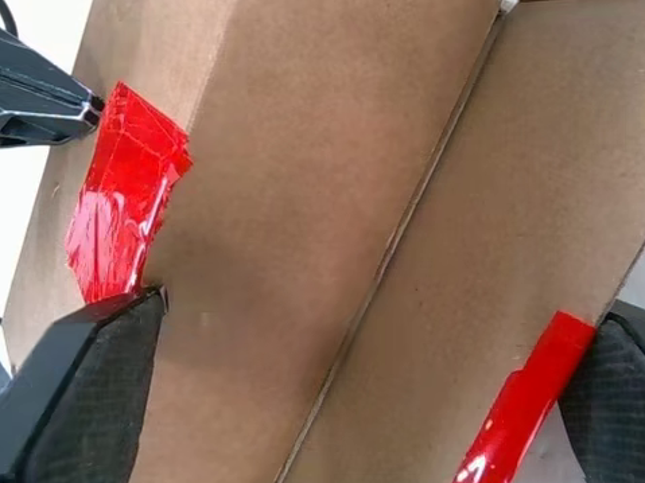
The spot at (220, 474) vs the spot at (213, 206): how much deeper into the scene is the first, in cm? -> 3.4 cm
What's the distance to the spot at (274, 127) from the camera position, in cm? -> 9.9 cm
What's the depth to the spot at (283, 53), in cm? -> 9.3 cm
